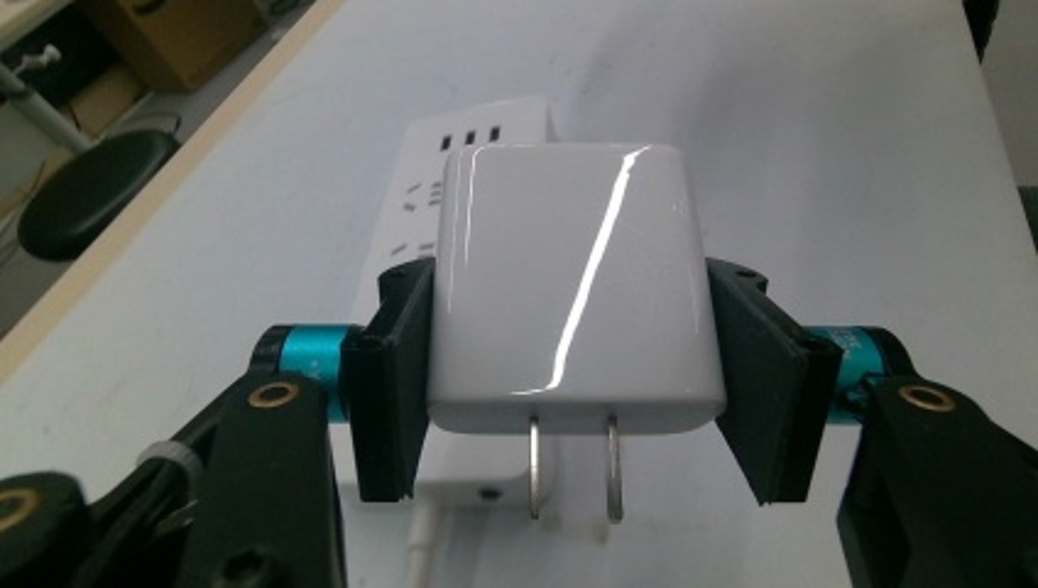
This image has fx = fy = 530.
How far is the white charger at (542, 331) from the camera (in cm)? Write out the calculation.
Physical span ≈ 4.8 cm
Endpoints: (434, 331), (713, 331)
Apparent span = 713 - 434 = 279 px
Depth = focal length · physical span / apparent span = 530 · 4.8 / 279 = 9.1 cm
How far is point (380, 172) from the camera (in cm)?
34.5
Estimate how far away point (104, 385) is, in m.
0.293
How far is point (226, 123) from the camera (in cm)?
45.8
